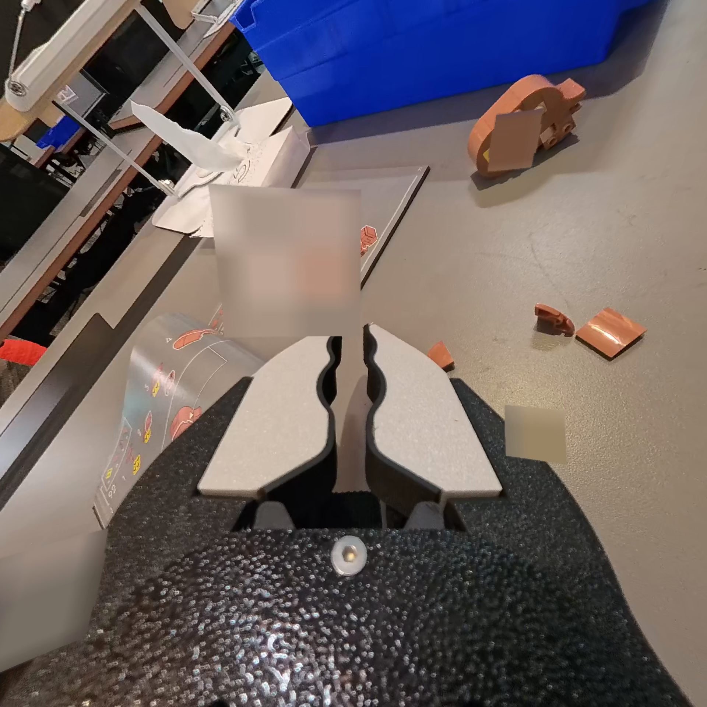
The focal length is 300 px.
How far away does the surface at x=436, y=185 sit from the point where this was shot? Round it.
Answer:
21 cm
How far does the surface at x=37, y=111 lie from the point of view of this shot? Round it.
Answer:
31 cm
Compared to the surface at x=83, y=13, how much farther from the lens is the surface at x=145, y=138? Round it.
Answer:
99 cm
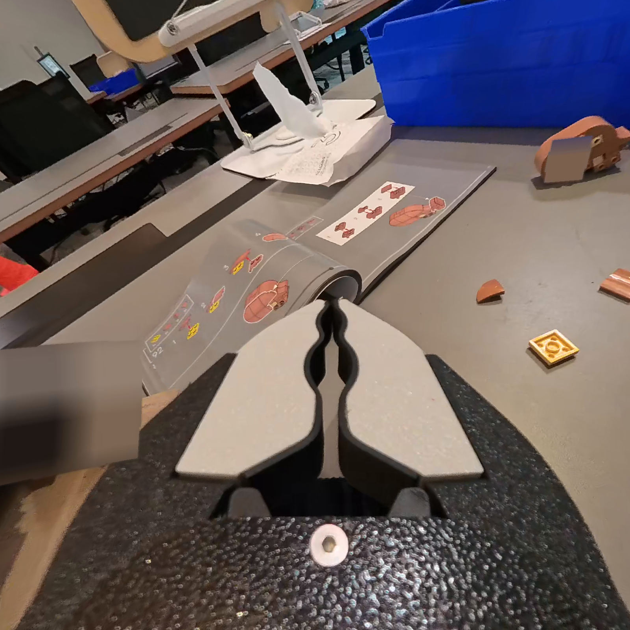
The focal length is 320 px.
How far away does the surface at x=251, y=169 sit from the point where this was shot? Round it.
Answer:
47 cm
How far does the surface at x=330, y=38 lie from the point of view of this shot? Round it.
Answer:
218 cm
Compared to the surface at x=44, y=139, how much farther from the lens is the surface at x=37, y=68? Round it.
Answer:
329 cm
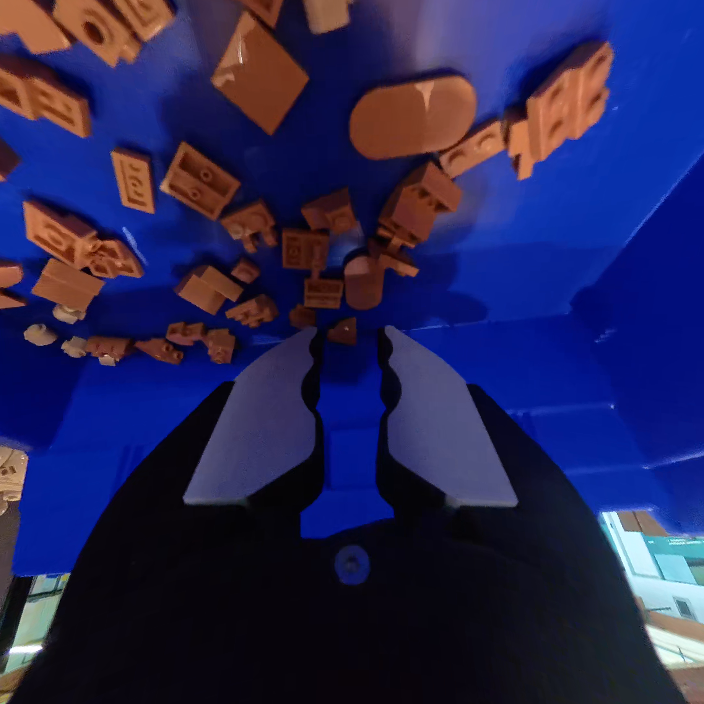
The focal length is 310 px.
How far away does the surface at x=129, y=365 sit from the point where this was shot? Round it.
Answer:
17 cm
How far does the surface at x=512, y=403 lie from the point of view of this shot? Round it.
Answer:
14 cm
Compared to the surface at x=368, y=73, how much farther from the lens is the surface at x=77, y=487? Round it.
Answer:
7 cm
